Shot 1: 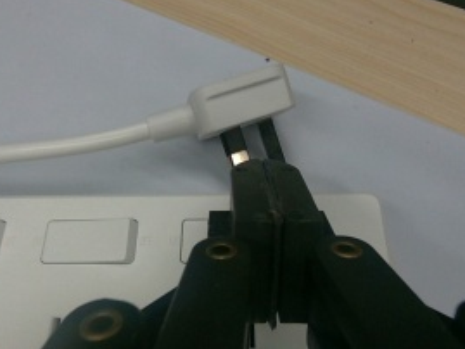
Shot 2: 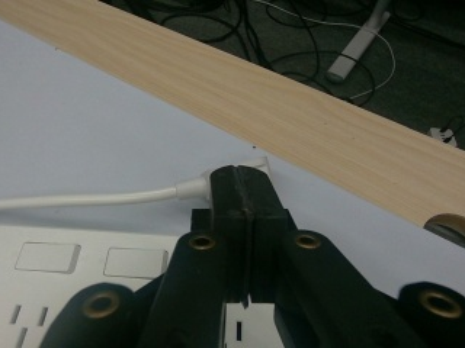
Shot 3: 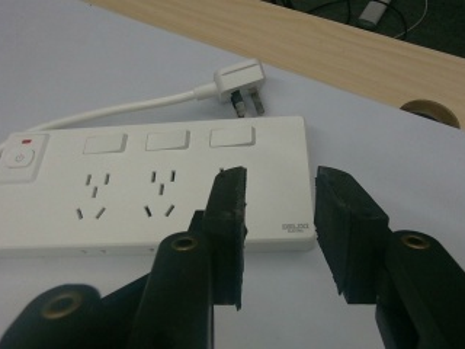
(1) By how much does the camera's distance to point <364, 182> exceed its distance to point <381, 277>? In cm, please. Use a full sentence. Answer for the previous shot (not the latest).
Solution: Point <364, 182> is farther from the camera than point <381, 277> by 6.0 cm.
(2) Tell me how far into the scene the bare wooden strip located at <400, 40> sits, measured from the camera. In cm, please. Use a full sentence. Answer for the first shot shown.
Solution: The bare wooden strip located at <400, 40> appears at a camera distance of 20.6 cm.
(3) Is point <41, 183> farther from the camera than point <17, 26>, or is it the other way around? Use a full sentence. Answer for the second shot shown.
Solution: Depth comparison of point <41, 183> and point <17, 26>: the farther is point <17, 26>.
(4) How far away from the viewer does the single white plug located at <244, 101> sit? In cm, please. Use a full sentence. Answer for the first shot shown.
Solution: The single white plug located at <244, 101> lies at roughly 12.8 cm from the camera.
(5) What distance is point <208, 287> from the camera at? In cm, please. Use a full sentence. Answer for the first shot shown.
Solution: By my estimate, point <208, 287> is 6.4 cm from the camera.
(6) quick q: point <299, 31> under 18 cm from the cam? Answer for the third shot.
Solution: No.
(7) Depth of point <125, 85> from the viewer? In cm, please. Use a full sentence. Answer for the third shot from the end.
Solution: The estimated depth of point <125, 85> from the camera is 17.6 cm.
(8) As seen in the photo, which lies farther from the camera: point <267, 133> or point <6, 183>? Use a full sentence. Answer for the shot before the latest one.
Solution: In terms of distance to the camera, between point <267, 133> and point <6, 183> the larger belongs to point <267, 133>.
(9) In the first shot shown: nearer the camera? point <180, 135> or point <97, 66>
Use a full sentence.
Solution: The nearer to the camera, of point <180, 135> and point <97, 66>, is point <180, 135>.
